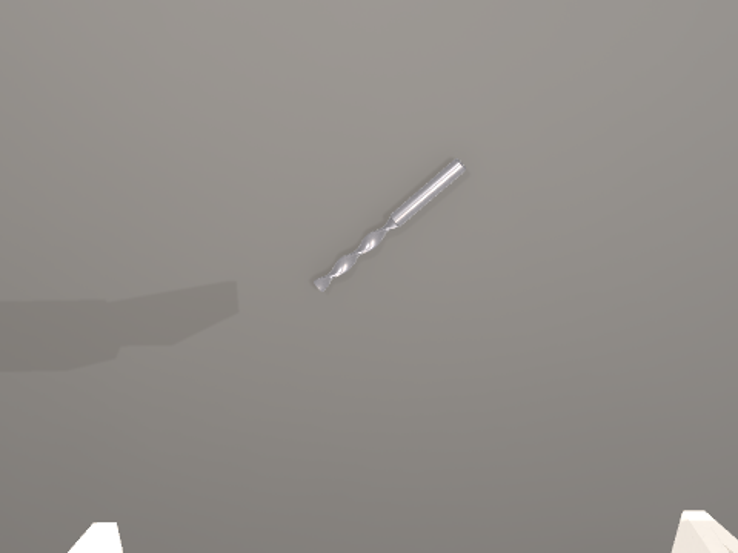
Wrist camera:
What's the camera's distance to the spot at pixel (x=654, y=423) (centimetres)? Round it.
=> 33 cm
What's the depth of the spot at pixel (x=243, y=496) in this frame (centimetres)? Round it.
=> 34 cm
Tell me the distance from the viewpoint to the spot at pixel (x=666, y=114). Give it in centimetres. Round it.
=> 26 cm
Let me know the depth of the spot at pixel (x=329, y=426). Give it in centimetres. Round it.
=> 32 cm
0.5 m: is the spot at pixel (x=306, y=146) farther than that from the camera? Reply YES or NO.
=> NO
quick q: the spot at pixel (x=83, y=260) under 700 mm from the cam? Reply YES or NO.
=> YES
